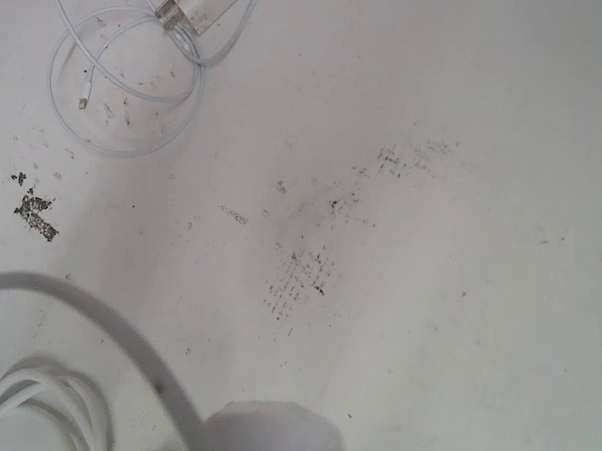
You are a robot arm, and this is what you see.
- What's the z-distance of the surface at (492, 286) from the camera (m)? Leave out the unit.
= 0.221
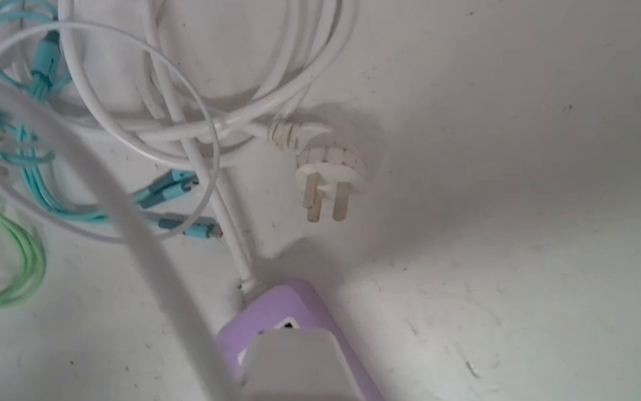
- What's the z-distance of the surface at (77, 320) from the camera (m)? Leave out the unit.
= 0.231
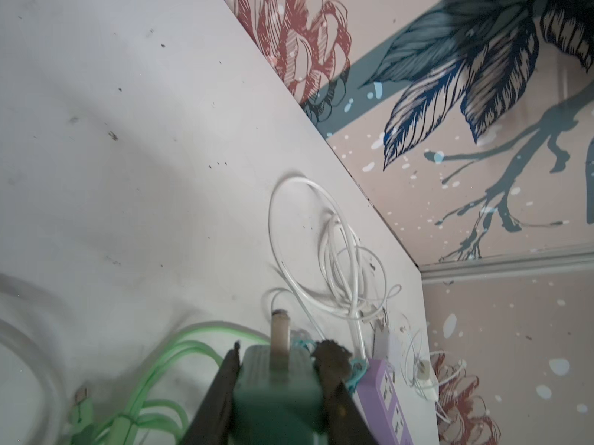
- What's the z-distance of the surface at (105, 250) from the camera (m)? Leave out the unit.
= 0.154
